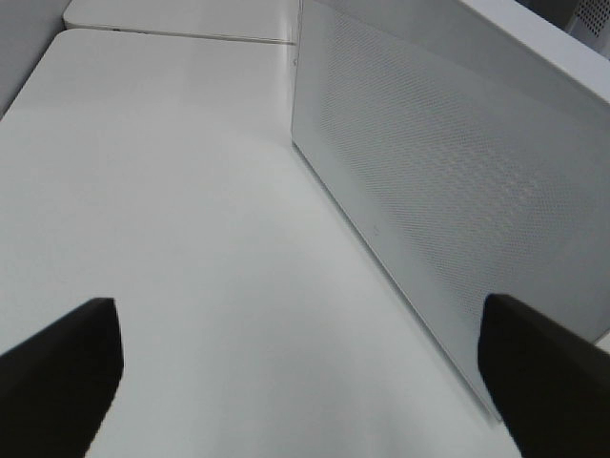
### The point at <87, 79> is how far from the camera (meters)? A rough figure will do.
around 0.55 m

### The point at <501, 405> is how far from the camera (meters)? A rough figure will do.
around 0.11 m

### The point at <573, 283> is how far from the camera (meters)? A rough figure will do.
around 0.24 m

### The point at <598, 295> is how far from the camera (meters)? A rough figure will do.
around 0.23 m

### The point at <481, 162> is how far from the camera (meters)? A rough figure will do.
around 0.27 m

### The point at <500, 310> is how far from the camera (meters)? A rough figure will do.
around 0.11 m

